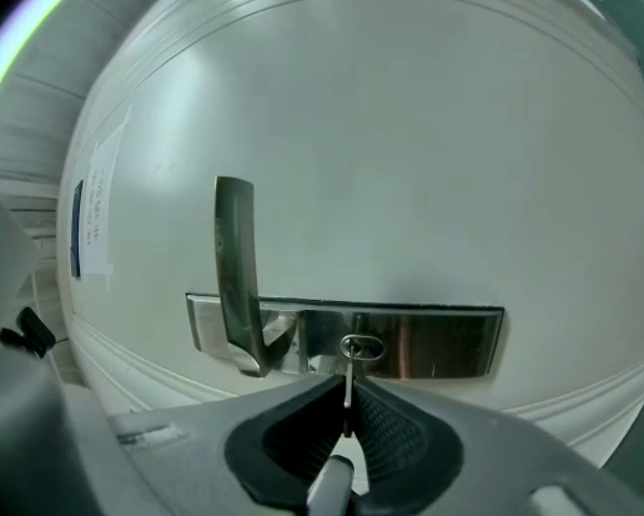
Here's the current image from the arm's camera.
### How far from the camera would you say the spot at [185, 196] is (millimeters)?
187mm

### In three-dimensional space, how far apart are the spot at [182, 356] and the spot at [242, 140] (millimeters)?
262mm

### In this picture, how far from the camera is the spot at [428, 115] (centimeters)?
12.0cm

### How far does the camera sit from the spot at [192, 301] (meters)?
0.180m

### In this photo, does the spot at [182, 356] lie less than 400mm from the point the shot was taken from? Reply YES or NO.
YES

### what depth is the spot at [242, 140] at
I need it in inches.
6.5in

